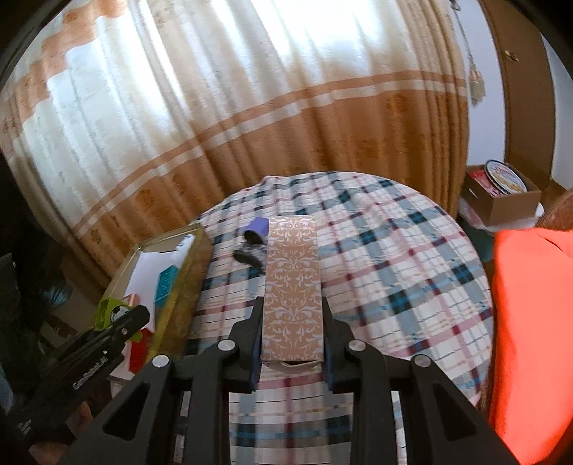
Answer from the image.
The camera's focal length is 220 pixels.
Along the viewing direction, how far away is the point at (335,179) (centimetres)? 41.2 cm.
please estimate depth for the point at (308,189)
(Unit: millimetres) 421 mm.
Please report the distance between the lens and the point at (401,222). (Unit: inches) 10.7 in.
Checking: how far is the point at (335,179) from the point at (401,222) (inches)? 7.2 in.
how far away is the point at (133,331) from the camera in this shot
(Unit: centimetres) 13.7 cm.
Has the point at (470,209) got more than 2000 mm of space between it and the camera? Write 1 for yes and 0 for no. 0
